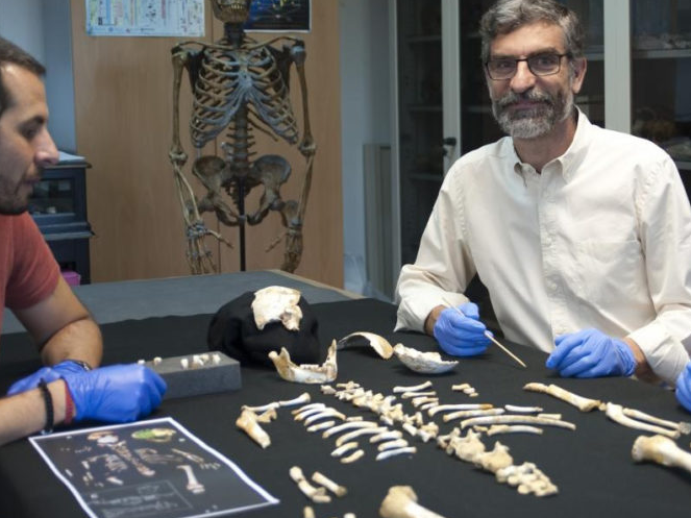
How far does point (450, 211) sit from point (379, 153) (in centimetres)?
360

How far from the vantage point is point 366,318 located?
271cm

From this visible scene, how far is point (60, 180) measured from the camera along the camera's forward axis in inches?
185

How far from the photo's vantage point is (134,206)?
16.9 ft

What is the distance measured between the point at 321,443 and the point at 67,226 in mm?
3191

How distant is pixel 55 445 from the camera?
70.0 inches

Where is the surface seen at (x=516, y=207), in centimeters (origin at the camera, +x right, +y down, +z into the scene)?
(42, -13, 271)

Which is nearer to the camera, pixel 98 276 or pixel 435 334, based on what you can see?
pixel 435 334

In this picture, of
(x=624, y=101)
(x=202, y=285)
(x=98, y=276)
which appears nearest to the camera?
(x=202, y=285)

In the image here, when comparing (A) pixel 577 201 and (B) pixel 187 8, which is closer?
(A) pixel 577 201

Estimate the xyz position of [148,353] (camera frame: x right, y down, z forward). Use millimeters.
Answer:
(-423, 205, 2429)

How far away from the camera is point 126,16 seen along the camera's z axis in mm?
5024

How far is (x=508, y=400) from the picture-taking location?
1881mm

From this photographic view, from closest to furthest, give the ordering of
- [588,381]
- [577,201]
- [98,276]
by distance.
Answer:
[588,381] < [577,201] < [98,276]

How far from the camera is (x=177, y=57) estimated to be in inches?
170

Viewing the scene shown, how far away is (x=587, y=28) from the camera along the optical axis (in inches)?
183

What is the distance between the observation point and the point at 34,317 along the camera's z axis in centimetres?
243

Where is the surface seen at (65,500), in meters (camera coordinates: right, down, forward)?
(-0.37, 0.33, 1.52)

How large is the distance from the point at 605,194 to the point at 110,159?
3.03 metres

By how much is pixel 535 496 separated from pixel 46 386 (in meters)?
0.89

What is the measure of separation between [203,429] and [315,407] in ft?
0.64

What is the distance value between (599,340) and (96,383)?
2.97 feet

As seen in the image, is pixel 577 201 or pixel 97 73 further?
pixel 97 73
